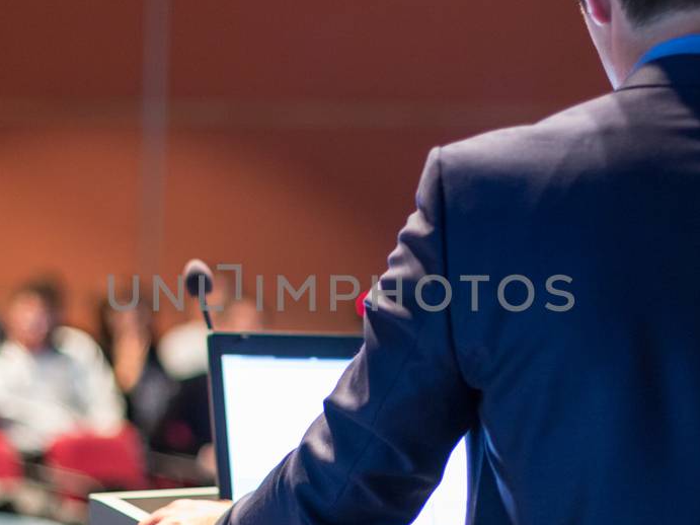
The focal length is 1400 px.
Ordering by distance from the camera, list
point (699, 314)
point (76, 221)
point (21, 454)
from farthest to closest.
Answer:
point (76, 221) → point (21, 454) → point (699, 314)

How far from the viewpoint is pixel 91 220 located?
750 cm

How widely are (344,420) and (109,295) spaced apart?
617cm

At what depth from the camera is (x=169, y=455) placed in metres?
5.64

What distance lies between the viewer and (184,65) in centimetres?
730

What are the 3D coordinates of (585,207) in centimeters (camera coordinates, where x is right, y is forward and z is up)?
(17, 103, 4)

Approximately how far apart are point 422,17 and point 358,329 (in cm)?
152

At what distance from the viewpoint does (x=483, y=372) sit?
3.51 feet

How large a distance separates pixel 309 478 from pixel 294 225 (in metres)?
5.83

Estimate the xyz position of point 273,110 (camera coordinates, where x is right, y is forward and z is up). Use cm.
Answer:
(-39, 708, 77)

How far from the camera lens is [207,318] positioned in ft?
6.04

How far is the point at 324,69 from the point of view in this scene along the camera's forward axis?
6.95 metres

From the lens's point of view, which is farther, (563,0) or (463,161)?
(563,0)

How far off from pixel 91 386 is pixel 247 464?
4261mm

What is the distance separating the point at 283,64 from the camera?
706cm

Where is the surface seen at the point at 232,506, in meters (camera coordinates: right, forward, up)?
(-0.11, 1.27, -0.22)

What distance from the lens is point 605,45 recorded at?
117 cm

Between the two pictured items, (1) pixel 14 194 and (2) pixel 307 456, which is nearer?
(2) pixel 307 456

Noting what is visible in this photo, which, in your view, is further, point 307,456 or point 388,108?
point 388,108

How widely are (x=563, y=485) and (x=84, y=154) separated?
22.3 ft

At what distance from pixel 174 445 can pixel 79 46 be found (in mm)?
2818

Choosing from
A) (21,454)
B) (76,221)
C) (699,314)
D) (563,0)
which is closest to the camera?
(699,314)

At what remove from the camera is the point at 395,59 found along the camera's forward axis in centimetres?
676
